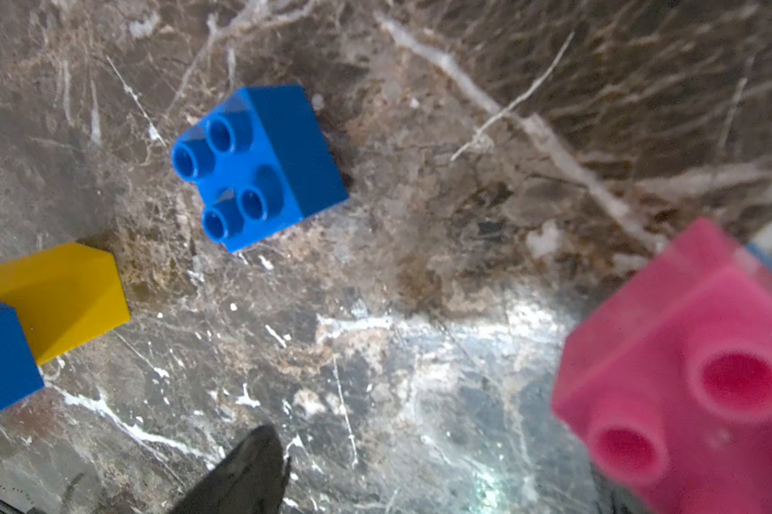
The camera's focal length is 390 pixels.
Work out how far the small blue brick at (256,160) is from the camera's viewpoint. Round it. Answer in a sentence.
Seen from the camera, the small blue brick at (256,160) lies at a depth of 9 cm.

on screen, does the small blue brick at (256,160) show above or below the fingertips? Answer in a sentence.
In the picture, the small blue brick at (256,160) is above the fingertips.

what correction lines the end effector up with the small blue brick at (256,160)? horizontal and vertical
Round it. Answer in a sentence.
The end effector points straight at the small blue brick at (256,160) after shifting 4 cm to the left and 6 cm up.

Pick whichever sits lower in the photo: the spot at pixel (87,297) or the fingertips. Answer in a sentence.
In the photo, the fingertips appear lower than the spot at pixel (87,297).

